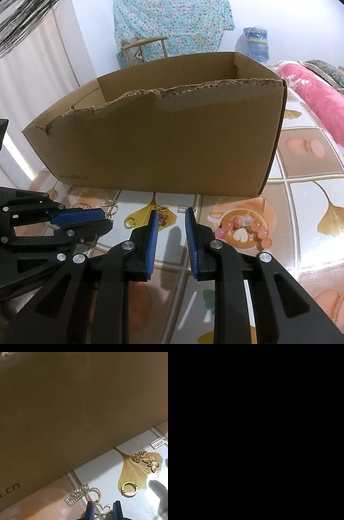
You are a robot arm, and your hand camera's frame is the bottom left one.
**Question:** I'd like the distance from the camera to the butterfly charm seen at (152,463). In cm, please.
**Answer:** 14.5 cm

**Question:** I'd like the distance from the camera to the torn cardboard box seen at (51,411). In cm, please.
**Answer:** 9.5 cm

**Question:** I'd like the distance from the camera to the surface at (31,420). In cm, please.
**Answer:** 9.1 cm

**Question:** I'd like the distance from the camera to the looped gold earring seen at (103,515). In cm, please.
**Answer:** 11.9 cm

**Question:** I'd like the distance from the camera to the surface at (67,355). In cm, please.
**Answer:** 7.7 cm

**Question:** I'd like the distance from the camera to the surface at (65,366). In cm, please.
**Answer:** 8.0 cm

